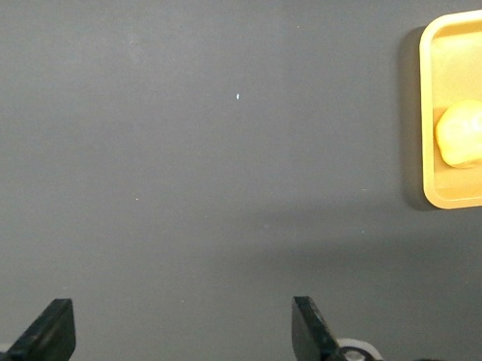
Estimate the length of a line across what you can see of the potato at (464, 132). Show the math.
True span ≈ 9.0 cm
Edges: (464, 100), (464, 167)
Span in the image = 167 − 100 = 67 px
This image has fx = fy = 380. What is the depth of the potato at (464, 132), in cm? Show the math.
Distance = focal length × true span / span in the image = 380 × 9.0 / 67 = 51.0 cm
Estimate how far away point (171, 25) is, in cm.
53.1
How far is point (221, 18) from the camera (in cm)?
52.5
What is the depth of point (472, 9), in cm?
50.5
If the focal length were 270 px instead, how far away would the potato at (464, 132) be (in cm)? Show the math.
Distance = focal length × true span / span in the image = 270 × 9.0 / 67 = 36.3 cm
